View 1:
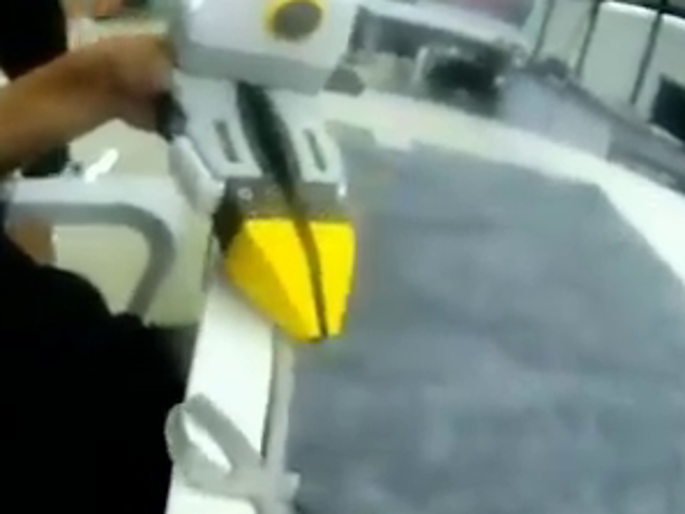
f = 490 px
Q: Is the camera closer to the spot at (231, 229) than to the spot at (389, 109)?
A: Yes
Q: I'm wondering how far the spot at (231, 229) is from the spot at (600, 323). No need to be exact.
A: 21 cm
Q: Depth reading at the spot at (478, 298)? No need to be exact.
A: 24 cm
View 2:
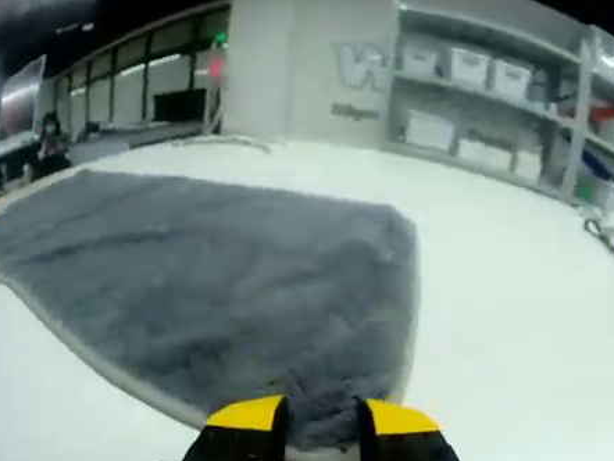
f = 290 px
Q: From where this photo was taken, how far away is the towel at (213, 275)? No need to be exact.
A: 20 cm
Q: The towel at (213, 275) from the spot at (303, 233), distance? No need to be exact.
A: 10 cm
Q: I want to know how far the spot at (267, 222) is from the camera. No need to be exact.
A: 29 cm
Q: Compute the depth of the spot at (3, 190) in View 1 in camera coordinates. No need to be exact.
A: 36 cm
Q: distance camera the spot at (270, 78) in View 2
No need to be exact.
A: 261 cm
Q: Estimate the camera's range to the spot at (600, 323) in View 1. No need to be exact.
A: 25 cm
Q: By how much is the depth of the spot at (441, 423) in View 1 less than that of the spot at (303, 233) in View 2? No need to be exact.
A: 12 cm
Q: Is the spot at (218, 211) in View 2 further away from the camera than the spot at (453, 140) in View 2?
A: No
